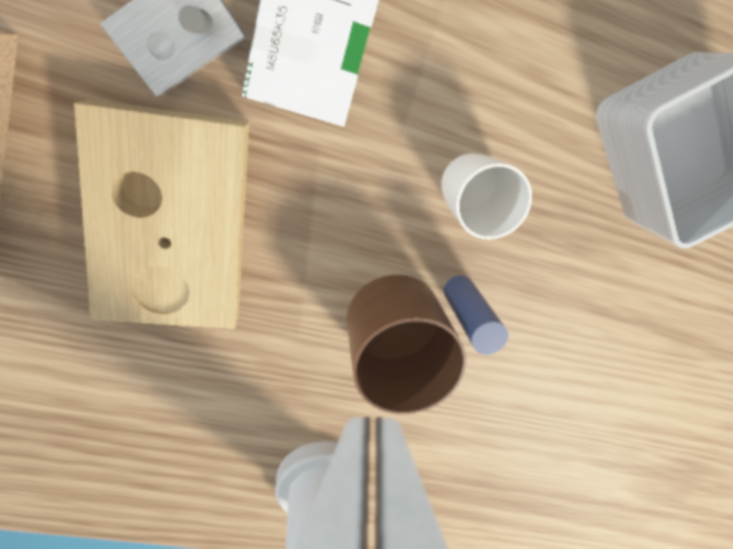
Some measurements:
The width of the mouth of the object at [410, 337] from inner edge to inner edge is 8.2 centimetres.
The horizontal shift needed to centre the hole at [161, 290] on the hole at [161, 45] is 17.2 centimetres.
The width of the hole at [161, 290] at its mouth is 4.1 centimetres.
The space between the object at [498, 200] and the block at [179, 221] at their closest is 14.8 centimetres.
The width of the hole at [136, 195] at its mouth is 3.3 centimetres.
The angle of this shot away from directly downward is 26°.
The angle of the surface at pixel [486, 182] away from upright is 89°.
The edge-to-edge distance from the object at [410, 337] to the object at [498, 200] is 6.5 centimetres.
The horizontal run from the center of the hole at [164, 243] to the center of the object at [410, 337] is 19.6 centimetres.
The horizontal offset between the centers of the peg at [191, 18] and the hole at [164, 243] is 15.2 centimetres.
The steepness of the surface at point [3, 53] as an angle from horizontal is 90°.
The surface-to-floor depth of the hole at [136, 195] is 2.3 centimetres.
